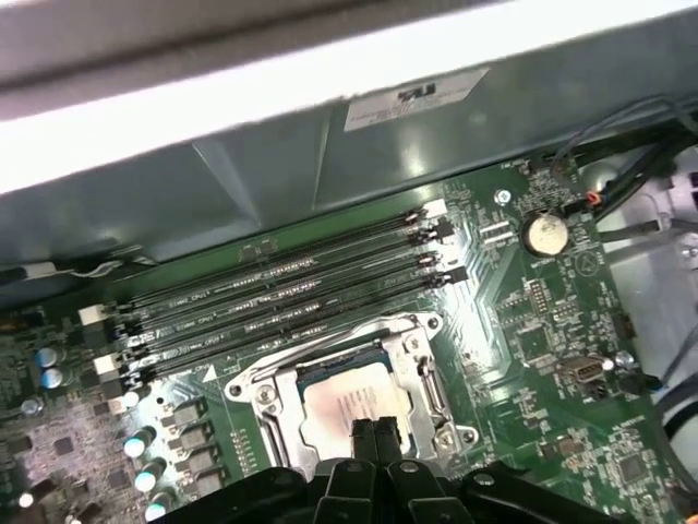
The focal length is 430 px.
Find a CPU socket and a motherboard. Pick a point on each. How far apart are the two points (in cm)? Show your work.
CPU socket: at (372, 371), depth ≈ 19.1 cm
Motherboard: at (449, 306), depth ≈ 20.4 cm
Offset in the image plane ≈ 4.6 cm
Depth offset = 20.4 - 19.1 = 1.3 cm
Total distance = sqrt(offset in the image plane^2 + depth offset^2) = sqrt(4.6^2 + 1.3^2) = 4.8 cm
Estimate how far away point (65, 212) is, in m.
0.106
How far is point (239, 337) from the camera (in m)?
0.192
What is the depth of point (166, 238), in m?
0.163
